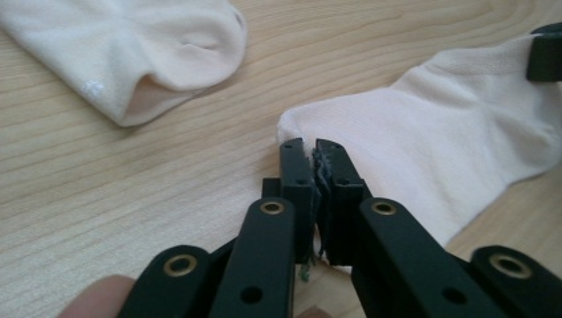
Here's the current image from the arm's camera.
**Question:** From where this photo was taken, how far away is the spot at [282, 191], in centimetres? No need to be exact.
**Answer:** 8 cm

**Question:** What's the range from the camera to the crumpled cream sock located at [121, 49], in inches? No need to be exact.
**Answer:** 5 in

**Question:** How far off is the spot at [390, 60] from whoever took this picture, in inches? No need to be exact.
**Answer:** 7 in

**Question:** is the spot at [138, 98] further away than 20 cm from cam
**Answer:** no

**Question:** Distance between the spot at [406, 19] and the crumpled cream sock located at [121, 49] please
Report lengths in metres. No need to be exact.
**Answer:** 0.20 m

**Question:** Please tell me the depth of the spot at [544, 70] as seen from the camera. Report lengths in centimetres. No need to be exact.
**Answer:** 14 cm

